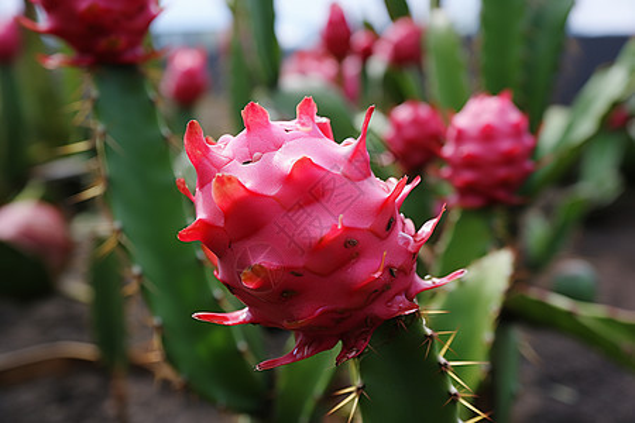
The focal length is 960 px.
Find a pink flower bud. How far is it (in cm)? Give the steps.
Pixel: (185, 75)
Opposite edges: (179, 103), (192, 48)
Size in the image = √((192 - 179)² + (103 - 48)²) = 57 px
Real size ≈ 5.5 cm
Distance = focal length × real size / size in the image = 960 × 5.5 / 57 = 92.6 cm
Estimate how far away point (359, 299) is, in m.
0.34
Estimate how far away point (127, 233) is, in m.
0.48
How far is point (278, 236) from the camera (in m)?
0.33
